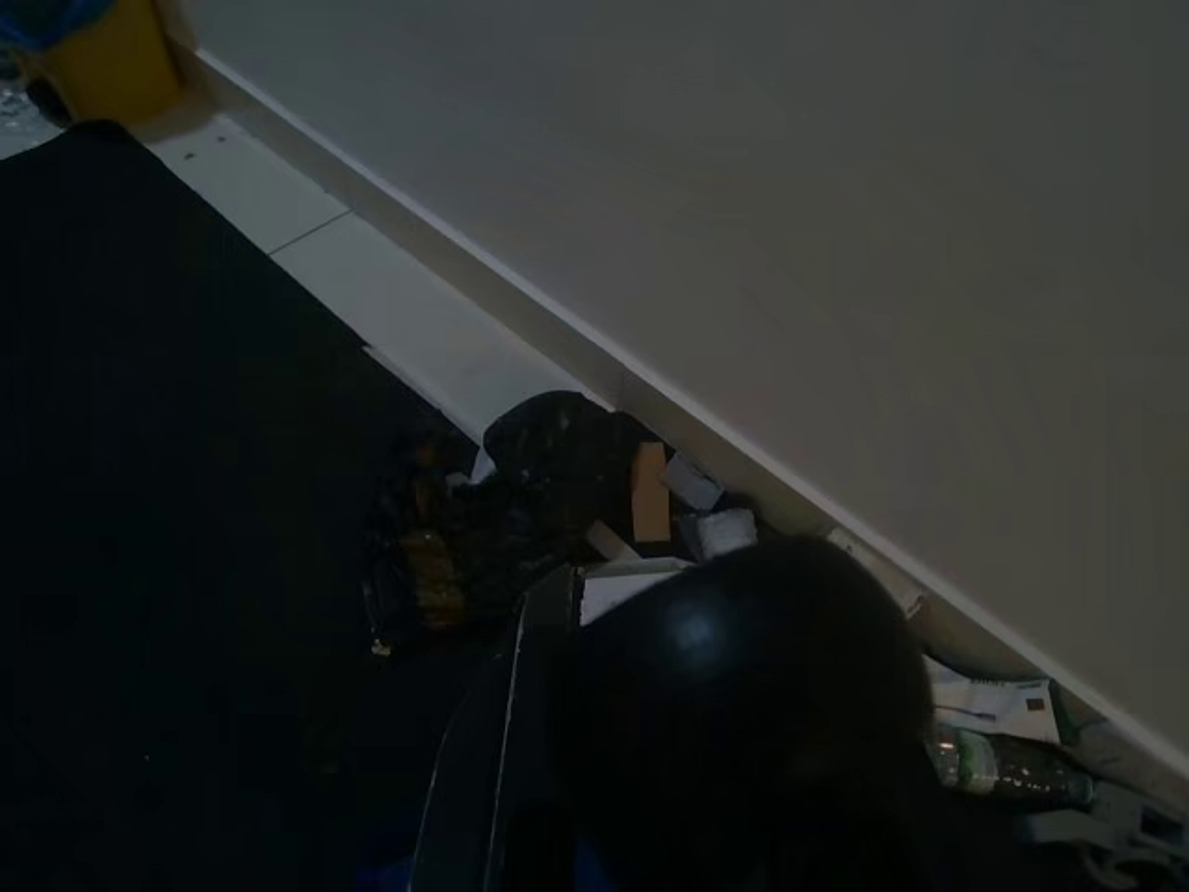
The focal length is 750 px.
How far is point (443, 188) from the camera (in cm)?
91.3
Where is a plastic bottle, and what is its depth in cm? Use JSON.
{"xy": [976, 762], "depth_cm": 69.4}
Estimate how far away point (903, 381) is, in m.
0.62
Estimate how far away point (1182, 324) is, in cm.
46.3
